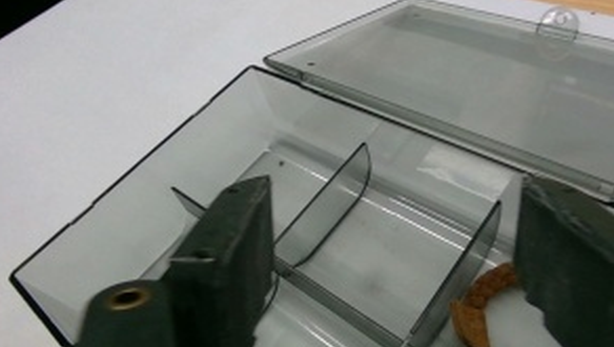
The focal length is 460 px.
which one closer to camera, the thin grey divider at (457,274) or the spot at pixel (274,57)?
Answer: The thin grey divider at (457,274) is closest.
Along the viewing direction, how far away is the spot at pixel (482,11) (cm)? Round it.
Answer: Approximately 25 centimetres.
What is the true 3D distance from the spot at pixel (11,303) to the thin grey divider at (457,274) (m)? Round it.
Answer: Looks like 0.20 metres.
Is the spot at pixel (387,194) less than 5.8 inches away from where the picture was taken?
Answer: no
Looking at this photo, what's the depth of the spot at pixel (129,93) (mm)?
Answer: The spot at pixel (129,93) sits about 303 millimetres away.
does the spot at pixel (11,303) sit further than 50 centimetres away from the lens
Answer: no
